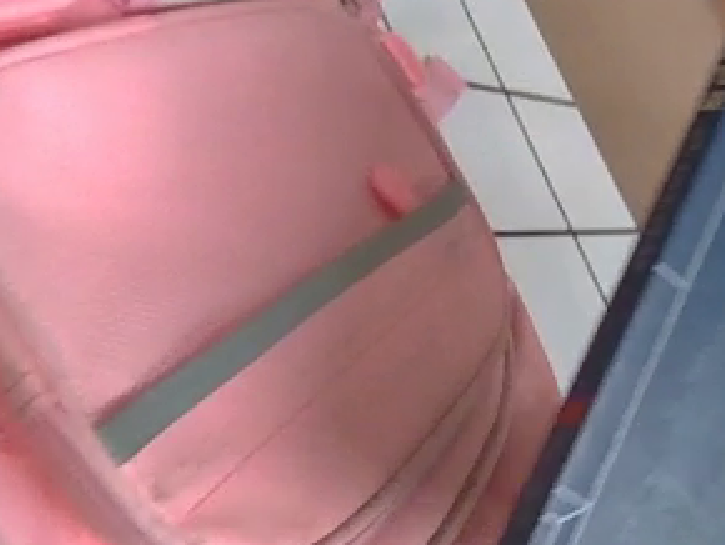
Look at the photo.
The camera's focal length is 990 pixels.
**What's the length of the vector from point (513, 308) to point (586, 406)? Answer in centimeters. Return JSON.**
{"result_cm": 19.1}

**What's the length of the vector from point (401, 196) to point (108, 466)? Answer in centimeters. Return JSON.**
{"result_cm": 17.2}

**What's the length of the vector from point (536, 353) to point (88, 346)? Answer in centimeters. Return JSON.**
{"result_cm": 22.6}

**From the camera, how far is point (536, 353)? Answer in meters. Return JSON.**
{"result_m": 0.397}

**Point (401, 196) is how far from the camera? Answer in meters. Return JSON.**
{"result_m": 0.345}

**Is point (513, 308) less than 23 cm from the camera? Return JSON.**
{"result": false}

